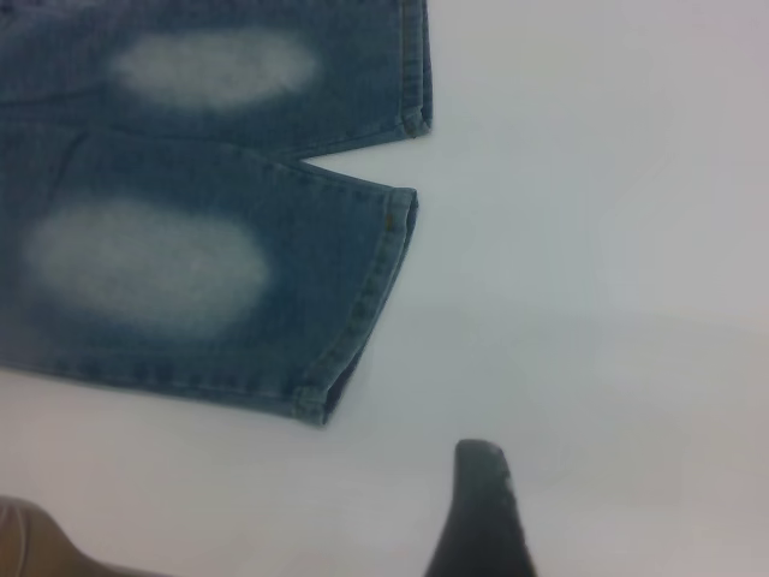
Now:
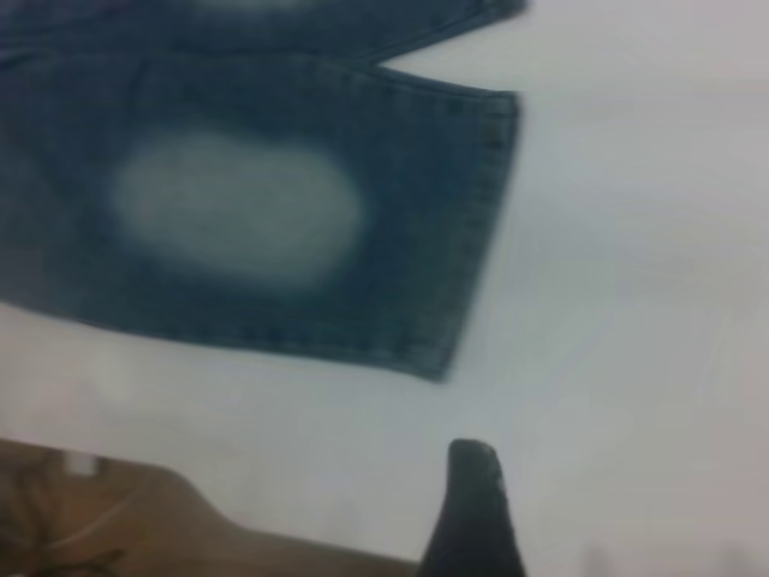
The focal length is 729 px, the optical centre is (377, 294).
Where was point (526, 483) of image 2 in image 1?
[397, 526]
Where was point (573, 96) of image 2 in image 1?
[462, 197]
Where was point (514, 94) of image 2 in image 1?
[414, 190]
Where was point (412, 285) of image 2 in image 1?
[307, 339]
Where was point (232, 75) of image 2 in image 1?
[163, 155]
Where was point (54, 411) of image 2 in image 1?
out of view
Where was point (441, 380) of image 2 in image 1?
[322, 426]
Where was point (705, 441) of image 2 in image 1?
[565, 490]
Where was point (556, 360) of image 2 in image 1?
[434, 412]
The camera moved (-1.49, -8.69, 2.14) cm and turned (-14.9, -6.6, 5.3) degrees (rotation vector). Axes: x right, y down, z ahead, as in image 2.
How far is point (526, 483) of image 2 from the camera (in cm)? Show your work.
In image 1: (397, 526)
Lens distortion: small
Corrected for the turn = (397, 526) rotated by (14.9, 6.6, -5.3) degrees = (491, 324)
Parallax in y = 324 - 483 = -159 px
Pixels from centre = 324 - 294 = 30 px
Depth = (focal length * move down - pixels from centre * move ahead) / parallax = (729 * (-8.69) - 30 * 2.14) / (-159) = (-6335.01 - 64.2) / (-159) = -6399.21 / (-159) = 40.2 cm
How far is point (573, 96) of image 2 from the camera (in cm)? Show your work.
In image 1: (462, 197)
Lens distortion: small
Corrected for the turn = (462, 197) rotated by (14.9, 6.6, -5.3) degrees = (539, -25)
Parallax in y = -25 - 96 = -121 px
Pixels from centre = -25 - 294 = -319 px
Depth = (focal length * move down - pixels from centre * move ahead) / parallax = (729 * (-8.69) - (-319) * 2.14) / (-121) = (-6335.01 - (-682.66)) / (-121) = -5652.35 / (-121) = 46.7 cm
